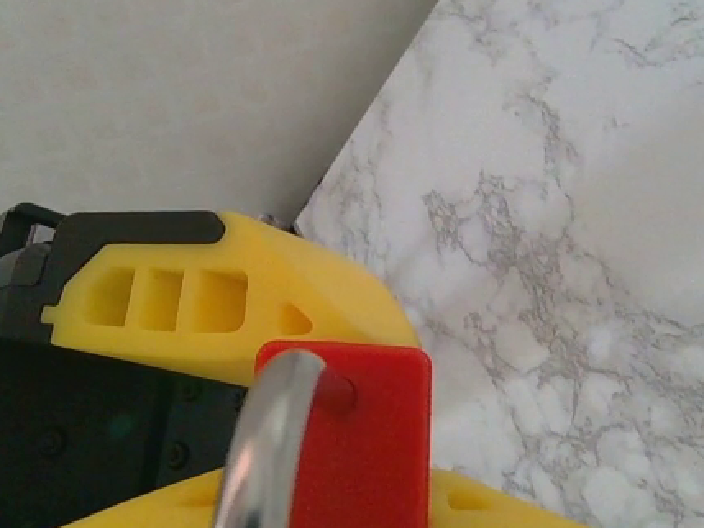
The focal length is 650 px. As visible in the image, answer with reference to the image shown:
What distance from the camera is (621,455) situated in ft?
0.93

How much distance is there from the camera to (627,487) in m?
0.27

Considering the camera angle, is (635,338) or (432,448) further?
(432,448)

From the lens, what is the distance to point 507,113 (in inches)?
16.93

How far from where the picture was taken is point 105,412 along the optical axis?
139mm

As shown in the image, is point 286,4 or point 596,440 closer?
point 596,440

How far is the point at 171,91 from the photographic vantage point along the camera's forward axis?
608 mm

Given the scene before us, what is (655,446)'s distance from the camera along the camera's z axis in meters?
0.27

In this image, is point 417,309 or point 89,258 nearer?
point 89,258

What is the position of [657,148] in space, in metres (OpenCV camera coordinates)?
(0.151, -0.057, 0.324)

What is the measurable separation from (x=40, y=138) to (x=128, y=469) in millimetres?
541

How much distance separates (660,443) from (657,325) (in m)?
0.05

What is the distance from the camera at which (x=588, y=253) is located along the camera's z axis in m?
0.34

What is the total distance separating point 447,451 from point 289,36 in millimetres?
425

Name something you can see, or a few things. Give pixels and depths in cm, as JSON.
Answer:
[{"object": "shackle", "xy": [248, 486], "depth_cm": 6.2}]

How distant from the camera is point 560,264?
0.35m

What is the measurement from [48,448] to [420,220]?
36.2cm

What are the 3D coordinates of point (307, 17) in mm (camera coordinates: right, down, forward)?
(-43, -236, 612)
